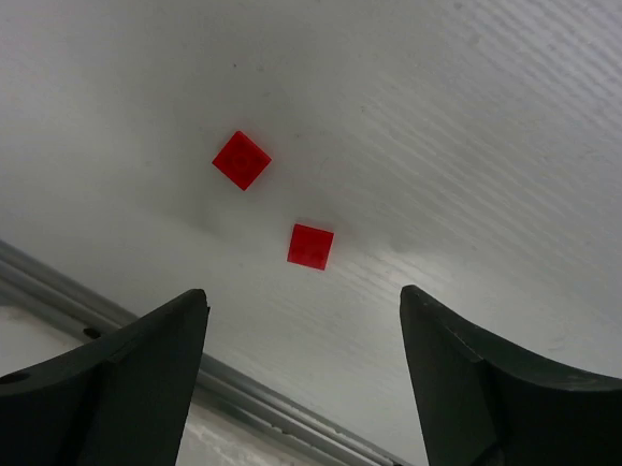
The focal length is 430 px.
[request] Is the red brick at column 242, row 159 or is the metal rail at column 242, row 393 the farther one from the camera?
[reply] the metal rail
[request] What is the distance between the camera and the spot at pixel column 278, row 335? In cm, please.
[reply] 19.0 cm
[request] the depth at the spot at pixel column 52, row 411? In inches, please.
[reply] 2.5 in
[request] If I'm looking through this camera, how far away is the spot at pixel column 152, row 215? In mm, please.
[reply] 174 mm
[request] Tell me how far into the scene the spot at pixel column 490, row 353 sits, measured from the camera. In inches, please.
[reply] 3.3 in
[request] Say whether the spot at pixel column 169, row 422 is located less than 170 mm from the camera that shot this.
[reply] yep
